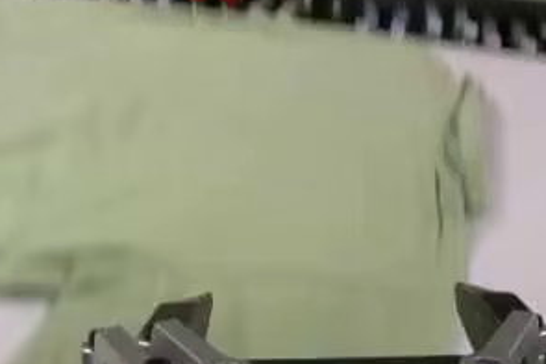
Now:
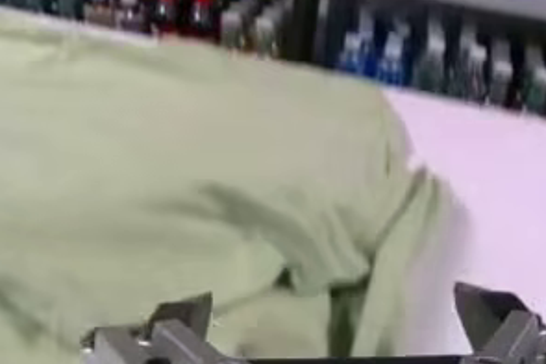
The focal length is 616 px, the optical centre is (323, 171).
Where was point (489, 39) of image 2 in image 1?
[480, 18]
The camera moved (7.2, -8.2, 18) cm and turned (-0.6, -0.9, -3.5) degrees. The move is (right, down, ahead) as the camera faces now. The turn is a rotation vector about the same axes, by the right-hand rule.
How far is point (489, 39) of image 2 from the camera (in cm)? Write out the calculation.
Same point in image 1: (480, 18)
Lens distortion: small
Corrected for the turn = (480, 18) rotated by (0.6, 0.9, 3.5) degrees = (500, 21)
Shift in y = 21 - 39 = -18 px
Pixels from centre = 21 - 171 = -150 px
Depth = (focal length × move down - pixels from centre × move ahead) / shift = (616 × (-8.2) - (-150) × 18) / (-18) = (-5051.2 - (-2700)) / (-18) = -2351.2 / (-18) = 130.6 cm
